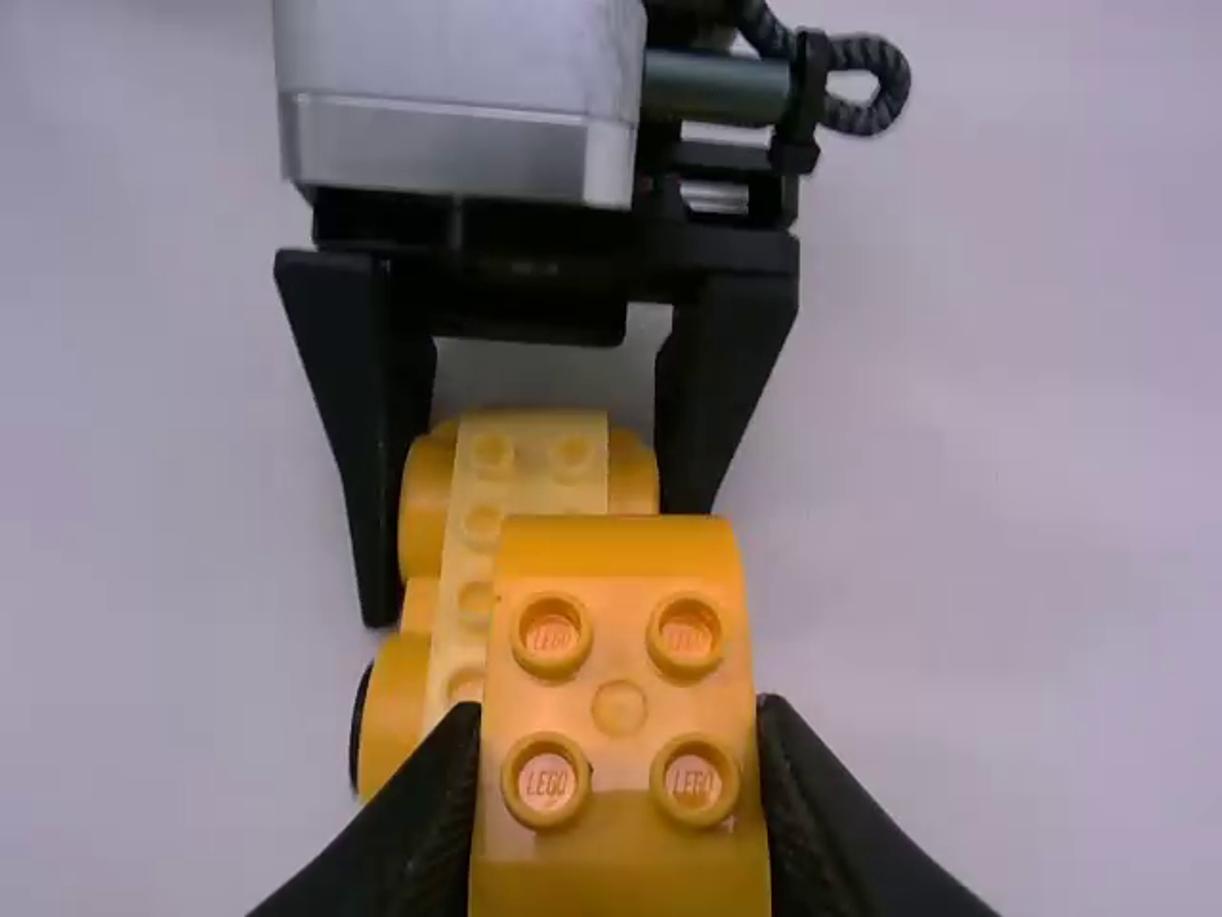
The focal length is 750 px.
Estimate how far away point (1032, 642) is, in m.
0.19
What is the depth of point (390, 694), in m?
0.14
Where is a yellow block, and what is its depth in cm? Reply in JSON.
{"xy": [617, 807], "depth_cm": 8.0}
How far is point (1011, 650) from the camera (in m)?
0.19
